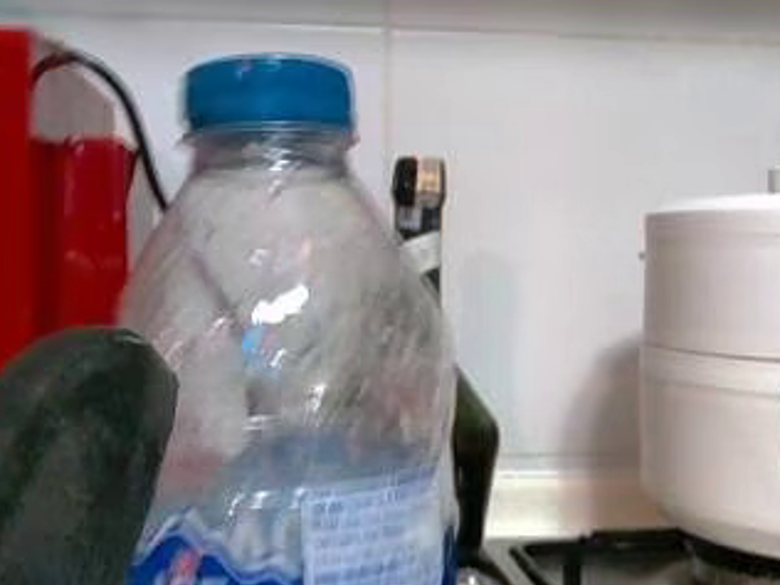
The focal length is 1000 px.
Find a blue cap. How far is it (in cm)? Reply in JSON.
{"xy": [255, 87], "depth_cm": 16.9}
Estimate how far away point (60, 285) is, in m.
0.44
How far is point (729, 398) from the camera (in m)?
0.48
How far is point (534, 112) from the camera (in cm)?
66.6
